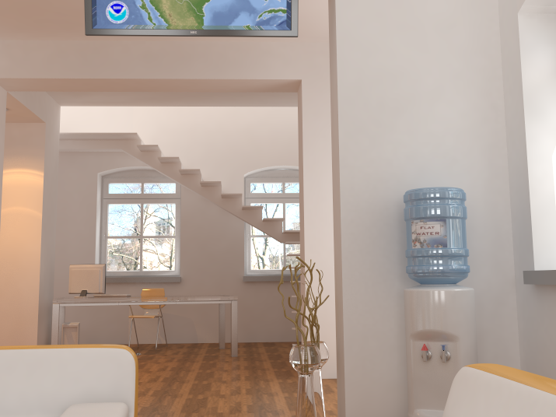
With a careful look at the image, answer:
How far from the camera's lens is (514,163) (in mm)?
4456

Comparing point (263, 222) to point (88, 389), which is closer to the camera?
point (88, 389)

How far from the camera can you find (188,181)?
10.2 meters

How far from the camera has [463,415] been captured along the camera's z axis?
2377 mm

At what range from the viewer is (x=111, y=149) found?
1023cm

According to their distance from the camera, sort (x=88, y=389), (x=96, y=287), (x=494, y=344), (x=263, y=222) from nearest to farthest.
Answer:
(x=88, y=389)
(x=494, y=344)
(x=96, y=287)
(x=263, y=222)

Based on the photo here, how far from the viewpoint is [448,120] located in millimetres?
4568

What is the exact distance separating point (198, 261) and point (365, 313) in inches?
259

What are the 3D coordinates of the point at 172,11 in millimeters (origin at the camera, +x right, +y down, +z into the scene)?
(-690, -1285, 4434)

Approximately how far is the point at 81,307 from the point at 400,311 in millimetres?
7254

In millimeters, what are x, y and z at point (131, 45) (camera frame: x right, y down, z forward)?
(-1501, -1672, 6992)

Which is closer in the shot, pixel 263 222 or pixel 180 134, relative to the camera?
pixel 263 222

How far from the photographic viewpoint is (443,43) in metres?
4.62

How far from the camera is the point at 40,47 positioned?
22.7 feet

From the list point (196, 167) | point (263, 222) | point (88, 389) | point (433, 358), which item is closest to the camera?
point (88, 389)

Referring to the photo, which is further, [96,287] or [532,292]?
[96,287]

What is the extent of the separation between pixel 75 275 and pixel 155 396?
3.46m

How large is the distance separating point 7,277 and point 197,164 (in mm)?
3432

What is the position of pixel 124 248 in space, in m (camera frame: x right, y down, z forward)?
(-2.83, 0.74, 12.76)

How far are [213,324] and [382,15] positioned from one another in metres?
6.98

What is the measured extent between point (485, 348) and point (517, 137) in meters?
1.36

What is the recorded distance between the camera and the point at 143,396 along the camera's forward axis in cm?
585

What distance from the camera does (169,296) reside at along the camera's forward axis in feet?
30.0
